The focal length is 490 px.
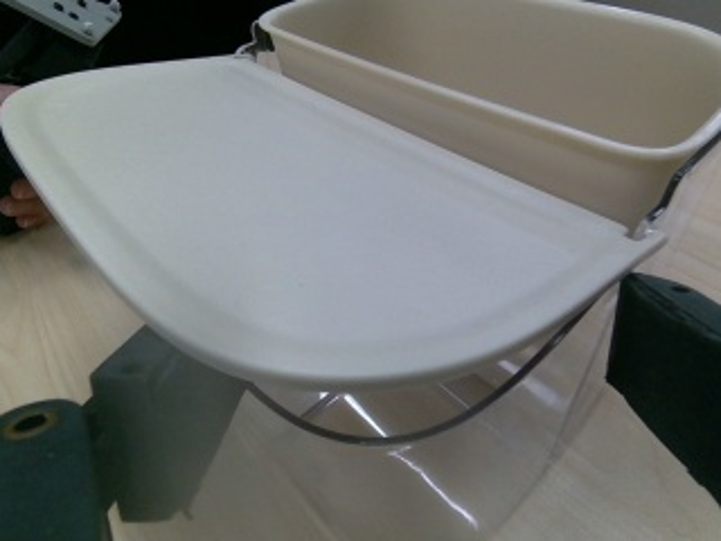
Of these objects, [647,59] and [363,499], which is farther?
[363,499]

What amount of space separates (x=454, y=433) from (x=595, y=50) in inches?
6.14

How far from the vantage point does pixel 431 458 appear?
199 millimetres

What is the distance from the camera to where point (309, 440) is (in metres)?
0.212

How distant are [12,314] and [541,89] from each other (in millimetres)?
308

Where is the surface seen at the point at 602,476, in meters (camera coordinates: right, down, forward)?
(0.095, 0.080, 0.185)

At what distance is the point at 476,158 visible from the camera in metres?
0.127

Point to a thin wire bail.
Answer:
(411, 433)

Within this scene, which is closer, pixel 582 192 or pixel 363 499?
pixel 582 192

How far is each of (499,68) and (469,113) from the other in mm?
82

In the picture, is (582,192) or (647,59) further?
(647,59)

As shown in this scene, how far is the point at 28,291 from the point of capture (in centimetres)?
30.7

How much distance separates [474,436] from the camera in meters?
0.204

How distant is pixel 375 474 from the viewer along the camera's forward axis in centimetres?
19.8

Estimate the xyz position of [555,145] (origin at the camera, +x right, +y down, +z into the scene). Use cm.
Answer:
(4.6, -2.9, 11.2)

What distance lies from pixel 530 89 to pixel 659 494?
0.162 m

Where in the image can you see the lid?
(294, 226)

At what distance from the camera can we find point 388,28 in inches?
8.42

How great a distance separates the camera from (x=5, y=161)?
293mm
